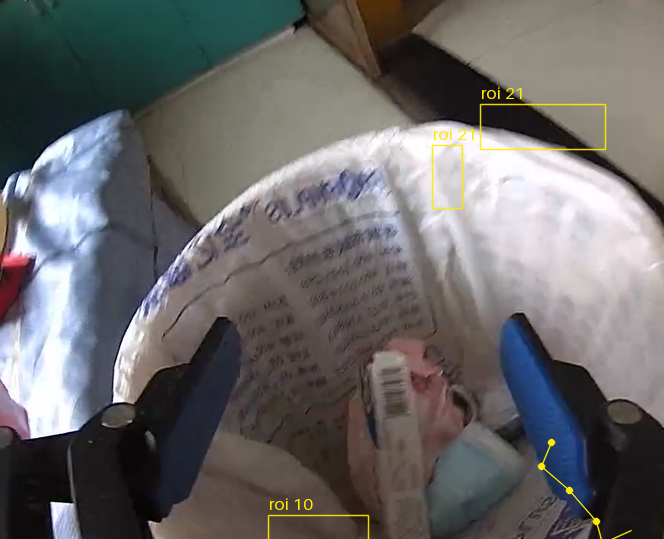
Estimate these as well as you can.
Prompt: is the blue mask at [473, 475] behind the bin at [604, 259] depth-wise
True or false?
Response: true

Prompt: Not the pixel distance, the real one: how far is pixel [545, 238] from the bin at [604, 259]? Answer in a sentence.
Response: Measured in 3D, the distance from pixel [545, 238] to the bin at [604, 259] is 51 mm.

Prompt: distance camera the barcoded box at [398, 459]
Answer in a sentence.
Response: The depth of the barcoded box at [398, 459] is 264 mm.

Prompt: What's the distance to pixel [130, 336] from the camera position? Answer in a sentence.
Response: From the lens, pixel [130, 336] is about 246 mm away.

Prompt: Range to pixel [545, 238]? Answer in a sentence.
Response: From the viewpoint of this photo, pixel [545, 238] is 248 mm away.

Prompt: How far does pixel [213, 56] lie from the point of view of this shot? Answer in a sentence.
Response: Relative to the camera, pixel [213, 56] sits at a depth of 1596 mm.

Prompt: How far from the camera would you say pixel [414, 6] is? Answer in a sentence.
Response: The camera depth at pixel [414, 6] is 1443 mm.

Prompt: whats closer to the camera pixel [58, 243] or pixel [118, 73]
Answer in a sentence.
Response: Weighing pixel [58, 243] against pixel [118, 73] for camera distance, the nearer is pixel [58, 243].

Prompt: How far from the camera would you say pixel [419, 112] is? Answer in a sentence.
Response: From where the picture was taken, pixel [419, 112] is about 1057 mm away.

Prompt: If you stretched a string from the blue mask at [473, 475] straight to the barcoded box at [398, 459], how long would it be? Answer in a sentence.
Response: Measured in 3D, the distance from the blue mask at [473, 475] to the barcoded box at [398, 459] is 52 mm.

